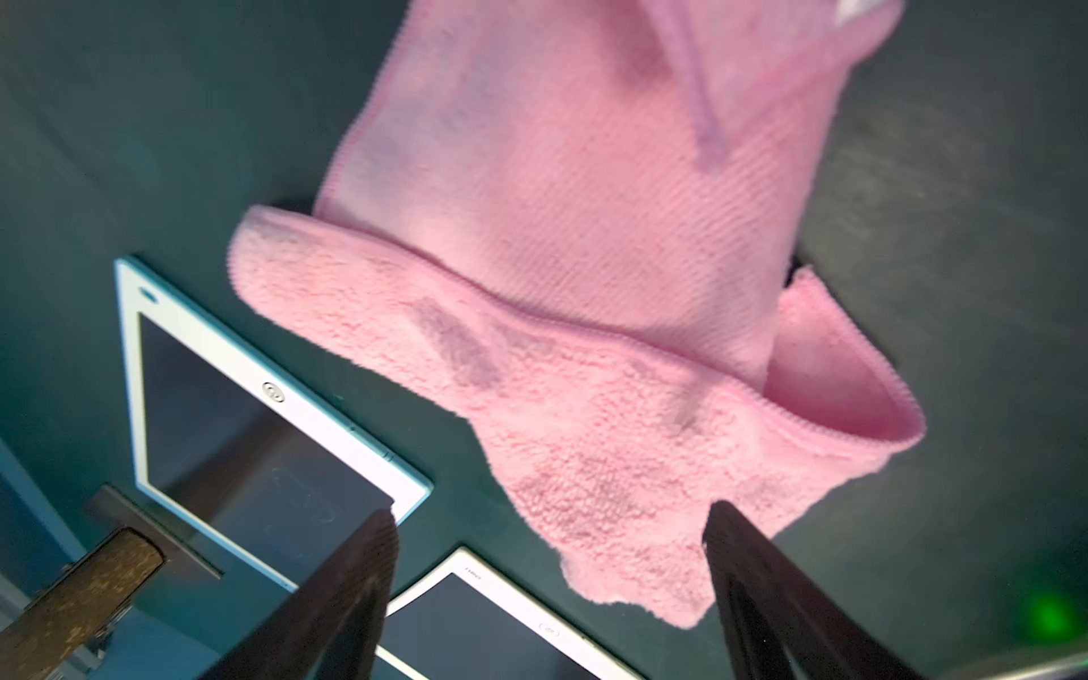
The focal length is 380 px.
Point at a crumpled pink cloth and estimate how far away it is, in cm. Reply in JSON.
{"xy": [587, 264], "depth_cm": 10.6}
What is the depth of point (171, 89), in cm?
13.2
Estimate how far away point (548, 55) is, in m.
0.088
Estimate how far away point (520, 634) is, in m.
0.258
